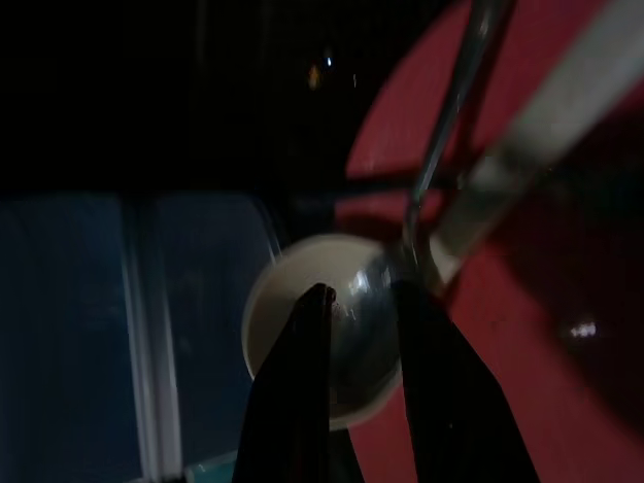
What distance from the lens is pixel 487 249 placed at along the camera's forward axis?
0.13m

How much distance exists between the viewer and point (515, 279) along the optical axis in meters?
0.13

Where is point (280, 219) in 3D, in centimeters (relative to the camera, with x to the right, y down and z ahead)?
(-2.8, -1.5, 29.2)

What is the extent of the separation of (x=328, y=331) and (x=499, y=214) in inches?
2.81

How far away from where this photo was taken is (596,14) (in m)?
0.09

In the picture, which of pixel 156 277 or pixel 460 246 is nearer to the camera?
pixel 460 246

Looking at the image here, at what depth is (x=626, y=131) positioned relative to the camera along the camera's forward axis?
0.10 metres

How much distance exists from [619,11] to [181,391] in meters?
0.28

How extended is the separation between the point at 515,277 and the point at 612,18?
0.07 meters

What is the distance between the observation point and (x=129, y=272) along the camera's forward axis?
0.838 ft

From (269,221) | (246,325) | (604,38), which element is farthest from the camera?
(269,221)

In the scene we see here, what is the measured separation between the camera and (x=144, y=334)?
255mm

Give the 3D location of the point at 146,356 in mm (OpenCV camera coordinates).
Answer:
(-106, 70, 256)

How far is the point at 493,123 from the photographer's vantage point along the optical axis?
0.12m

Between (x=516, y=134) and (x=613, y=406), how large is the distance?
7.4 cm

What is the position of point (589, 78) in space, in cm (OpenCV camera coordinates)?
(6.2, -3.8, 9.6)

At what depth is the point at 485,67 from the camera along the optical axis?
119 millimetres

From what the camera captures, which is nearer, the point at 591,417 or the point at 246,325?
the point at 591,417

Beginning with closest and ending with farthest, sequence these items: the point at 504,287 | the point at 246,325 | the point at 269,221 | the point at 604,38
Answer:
the point at 604,38, the point at 504,287, the point at 246,325, the point at 269,221

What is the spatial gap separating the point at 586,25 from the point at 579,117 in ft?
0.07

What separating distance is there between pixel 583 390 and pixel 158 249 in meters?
0.23

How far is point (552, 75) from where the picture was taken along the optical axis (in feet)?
0.34
